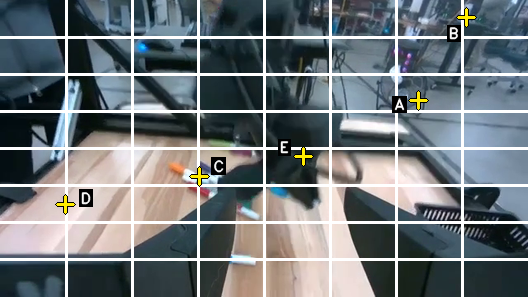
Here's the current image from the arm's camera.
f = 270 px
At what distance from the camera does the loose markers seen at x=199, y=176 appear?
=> ~0.46 m
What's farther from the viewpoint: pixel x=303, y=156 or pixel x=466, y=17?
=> Pixel x=466, y=17
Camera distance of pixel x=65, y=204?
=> ~0.39 m
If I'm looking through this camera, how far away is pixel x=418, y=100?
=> ~3.06 m
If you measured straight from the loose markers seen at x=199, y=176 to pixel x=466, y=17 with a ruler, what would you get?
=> ~4.68 m
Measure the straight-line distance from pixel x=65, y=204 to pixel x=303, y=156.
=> ~0.36 m
